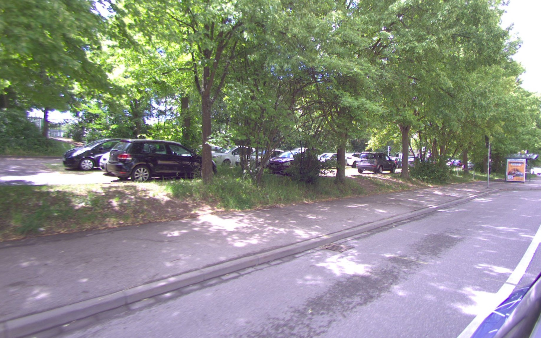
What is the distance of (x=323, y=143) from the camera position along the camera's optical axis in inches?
443

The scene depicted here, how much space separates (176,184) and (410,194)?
1080 cm

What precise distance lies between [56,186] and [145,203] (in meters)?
2.47

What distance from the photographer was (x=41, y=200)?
242 inches

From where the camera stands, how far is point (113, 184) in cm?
865

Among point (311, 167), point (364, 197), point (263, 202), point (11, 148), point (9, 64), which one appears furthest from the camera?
point (11, 148)

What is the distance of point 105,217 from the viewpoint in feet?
19.9

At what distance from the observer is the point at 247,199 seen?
876 cm

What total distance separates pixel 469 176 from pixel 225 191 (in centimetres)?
2933

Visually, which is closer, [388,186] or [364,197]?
[364,197]

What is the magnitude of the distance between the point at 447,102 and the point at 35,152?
25.6m

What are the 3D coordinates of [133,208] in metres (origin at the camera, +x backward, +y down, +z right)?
(-6.74, 0.89, -3.17)

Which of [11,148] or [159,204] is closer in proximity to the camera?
[159,204]

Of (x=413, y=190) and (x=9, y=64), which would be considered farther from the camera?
(x=413, y=190)

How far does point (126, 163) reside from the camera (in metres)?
9.48

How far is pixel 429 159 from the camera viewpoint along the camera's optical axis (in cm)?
2275

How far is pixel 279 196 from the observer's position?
9.80m

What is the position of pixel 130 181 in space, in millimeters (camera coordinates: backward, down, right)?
(-10345, 409, -4993)

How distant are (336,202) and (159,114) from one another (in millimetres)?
32566

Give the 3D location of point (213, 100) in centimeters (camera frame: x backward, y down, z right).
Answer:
(-949, -213, -184)

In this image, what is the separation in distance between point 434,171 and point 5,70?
961 inches

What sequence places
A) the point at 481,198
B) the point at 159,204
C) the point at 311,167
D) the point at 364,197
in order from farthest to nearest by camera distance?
the point at 481,198, the point at 311,167, the point at 364,197, the point at 159,204

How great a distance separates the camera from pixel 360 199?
11617 mm
